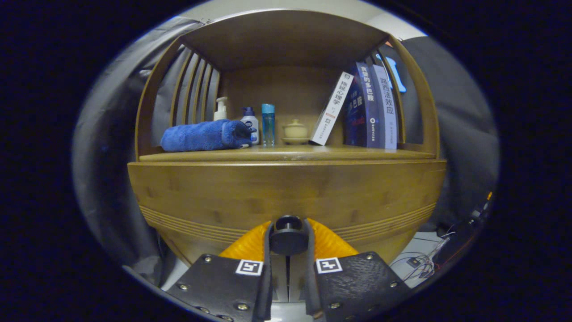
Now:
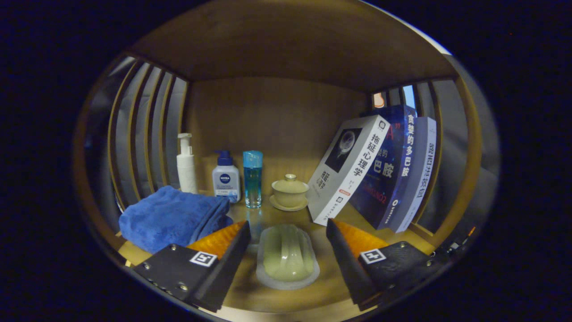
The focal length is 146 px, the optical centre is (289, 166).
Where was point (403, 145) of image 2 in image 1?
[361, 82]
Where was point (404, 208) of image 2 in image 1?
[382, 124]
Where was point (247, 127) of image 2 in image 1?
[265, 97]
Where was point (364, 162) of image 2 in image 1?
[339, 96]
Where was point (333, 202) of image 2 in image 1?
[323, 123]
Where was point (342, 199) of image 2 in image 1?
[330, 120]
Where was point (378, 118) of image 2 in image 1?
[343, 73]
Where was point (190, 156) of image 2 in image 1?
[224, 112]
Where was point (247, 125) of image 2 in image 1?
[265, 96]
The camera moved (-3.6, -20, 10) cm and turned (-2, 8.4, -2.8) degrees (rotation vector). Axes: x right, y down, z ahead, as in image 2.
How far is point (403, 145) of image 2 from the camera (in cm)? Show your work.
Match in image 1: (361, 82)
Lens distortion: too large to triangulate
Estimated depth ~ 18.3 cm
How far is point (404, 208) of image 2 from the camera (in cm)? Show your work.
Match in image 1: (382, 124)
Lens distortion: too large to triangulate
Estimated depth ~ 19.3 cm
